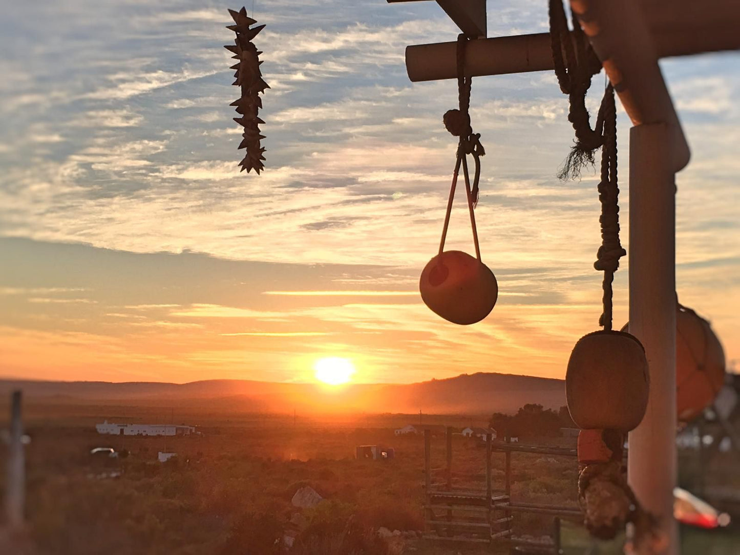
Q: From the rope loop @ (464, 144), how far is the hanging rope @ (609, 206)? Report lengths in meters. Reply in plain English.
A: Straight-line distance, the rope loop @ (464, 144) to the hanging rope @ (609, 206): 0.34 metres.
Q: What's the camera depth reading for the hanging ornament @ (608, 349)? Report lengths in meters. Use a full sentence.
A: In this image, the depth of the hanging ornament @ (608, 349) is roughly 1.99 metres.
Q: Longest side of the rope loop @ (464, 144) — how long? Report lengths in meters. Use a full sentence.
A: The physical length of the rope loop @ (464, 144) comes to roughly 0.40 metres.
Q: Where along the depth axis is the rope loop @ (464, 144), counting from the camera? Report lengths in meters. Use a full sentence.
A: The z-distance from the camera to the rope loop @ (464, 144) is 2.39 metres.
